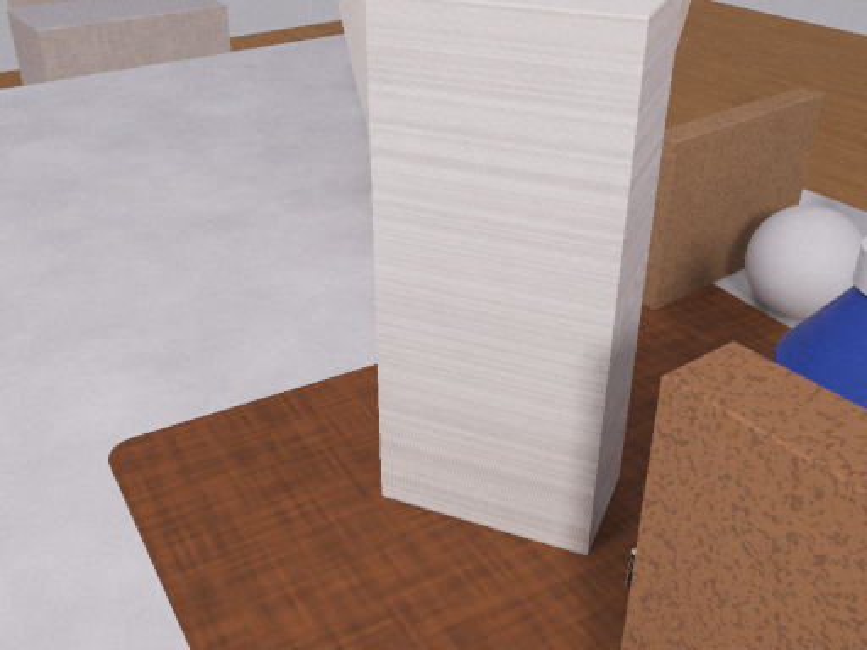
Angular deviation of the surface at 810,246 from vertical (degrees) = 41
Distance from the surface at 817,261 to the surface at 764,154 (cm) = 9
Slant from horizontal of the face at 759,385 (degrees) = 0
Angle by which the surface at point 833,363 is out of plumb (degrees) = 35
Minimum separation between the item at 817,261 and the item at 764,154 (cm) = 2
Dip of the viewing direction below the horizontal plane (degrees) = 31
